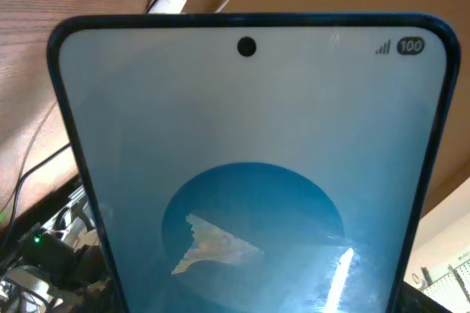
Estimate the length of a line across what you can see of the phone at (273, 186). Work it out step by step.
True span: about 7.6 cm
Edges: (85, 186), (426, 186)
Apparent span = 426 - 85 = 341 px
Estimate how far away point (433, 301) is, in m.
0.076
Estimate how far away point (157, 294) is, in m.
0.087
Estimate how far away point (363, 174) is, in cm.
7.0
